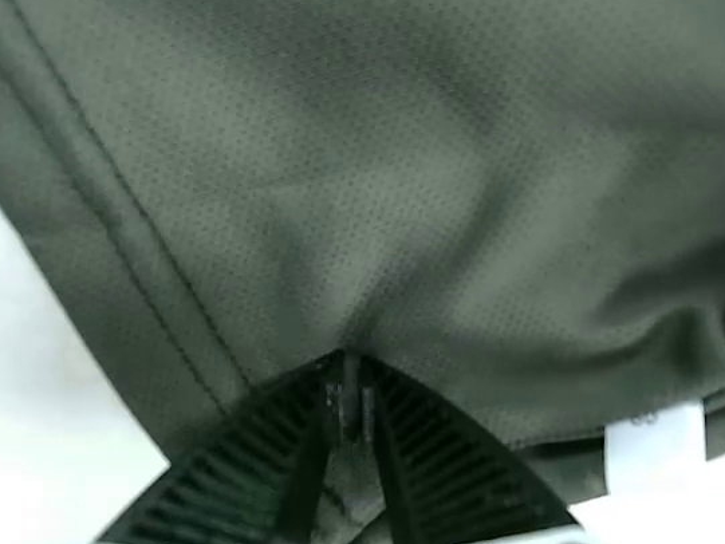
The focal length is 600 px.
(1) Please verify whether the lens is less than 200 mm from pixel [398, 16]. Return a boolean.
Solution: True
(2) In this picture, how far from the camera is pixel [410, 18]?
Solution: ~93 mm.
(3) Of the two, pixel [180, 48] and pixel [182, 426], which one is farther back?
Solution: Pixel [182, 426].
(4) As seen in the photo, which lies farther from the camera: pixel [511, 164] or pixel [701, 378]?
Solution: Pixel [701, 378].
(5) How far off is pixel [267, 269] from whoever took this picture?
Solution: ~110 mm.
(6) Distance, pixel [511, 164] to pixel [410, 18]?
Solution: ~29 mm.
